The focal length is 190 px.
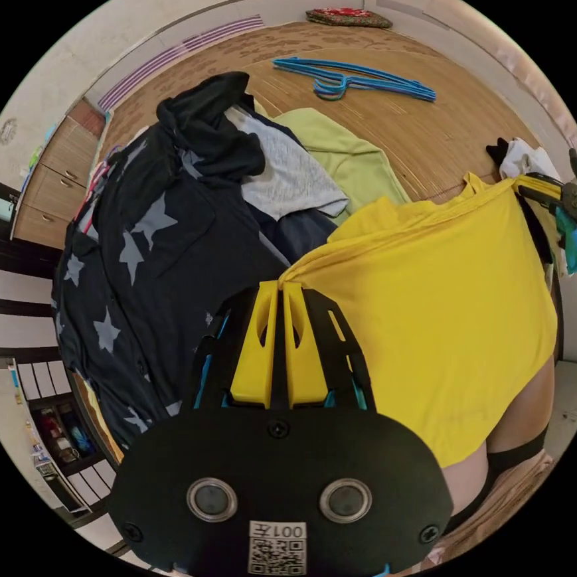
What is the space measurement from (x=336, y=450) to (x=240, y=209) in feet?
0.677

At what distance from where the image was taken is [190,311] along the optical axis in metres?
0.192

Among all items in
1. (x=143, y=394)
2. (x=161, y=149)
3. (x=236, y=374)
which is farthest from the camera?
(x=143, y=394)

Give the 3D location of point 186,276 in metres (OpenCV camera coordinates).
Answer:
(-0.112, -0.013, 0.189)

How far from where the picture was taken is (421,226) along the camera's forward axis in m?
0.180

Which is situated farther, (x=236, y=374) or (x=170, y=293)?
(x=170, y=293)

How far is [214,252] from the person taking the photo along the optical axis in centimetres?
18.3

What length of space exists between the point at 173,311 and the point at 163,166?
0.177 meters

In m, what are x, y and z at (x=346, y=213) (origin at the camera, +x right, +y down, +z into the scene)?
(0.079, -0.100, 0.232)

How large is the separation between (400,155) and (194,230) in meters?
0.360

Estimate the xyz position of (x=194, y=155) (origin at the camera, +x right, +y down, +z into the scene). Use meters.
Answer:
(-0.112, -0.157, 0.171)

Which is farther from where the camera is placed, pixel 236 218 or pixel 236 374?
pixel 236 218

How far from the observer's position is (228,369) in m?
0.069

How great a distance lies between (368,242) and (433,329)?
12.3 centimetres

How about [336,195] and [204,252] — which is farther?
[336,195]

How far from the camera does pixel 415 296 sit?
0.174 m

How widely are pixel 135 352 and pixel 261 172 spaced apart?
0.282 meters

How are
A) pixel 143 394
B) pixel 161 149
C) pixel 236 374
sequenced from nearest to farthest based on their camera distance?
pixel 236 374 < pixel 161 149 < pixel 143 394

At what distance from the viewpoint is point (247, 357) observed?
0.244 ft

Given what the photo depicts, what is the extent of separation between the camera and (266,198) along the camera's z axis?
20.4 centimetres

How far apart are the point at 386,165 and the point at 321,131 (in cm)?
11.1

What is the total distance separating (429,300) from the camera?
0.173m

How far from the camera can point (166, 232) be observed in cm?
18.8
